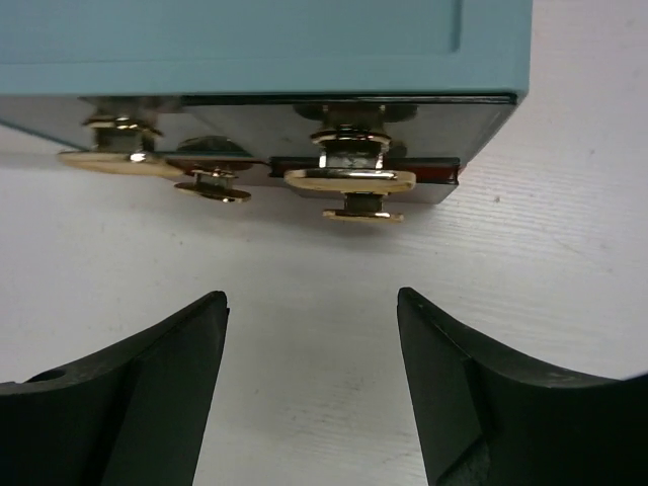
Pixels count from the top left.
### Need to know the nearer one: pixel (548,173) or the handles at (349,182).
The handles at (349,182)

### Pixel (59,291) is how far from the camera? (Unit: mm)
~269mm

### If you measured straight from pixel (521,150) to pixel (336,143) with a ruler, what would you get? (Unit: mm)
~145mm

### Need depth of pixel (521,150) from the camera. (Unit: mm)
~217mm

